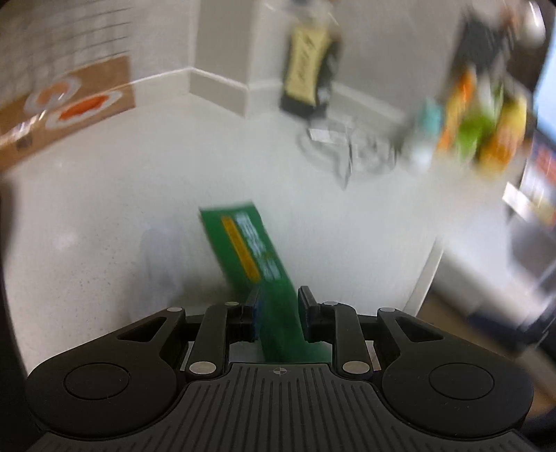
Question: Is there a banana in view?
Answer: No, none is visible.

Question: How far away from the viewer does the green carton at column 250, row 246 sit? No need to be exact. Tell me briefly.
Answer: Roughly 24 centimeters.

Question: Is the point at column 164, row 108 at less than 20 centimeters from the camera?
Answer: No

Question: Give me the depth of the spot at column 306, row 65. No need to be exact. Answer in a sentence.
Answer: The depth is 38 centimeters.

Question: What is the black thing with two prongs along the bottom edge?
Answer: It looks like the gripper holding the camera.

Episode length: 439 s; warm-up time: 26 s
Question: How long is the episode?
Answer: 439 s

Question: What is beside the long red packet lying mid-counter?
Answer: The long packet lying mid-counter is dark green, not red, and a clear, crinkled-looking item is to its left.

Question: which one is more distant the white countertop at column 104, row 208 or the point at column 412, row 45
Answer in a sentence.
Answer: The point at column 412, row 45 is more distant.

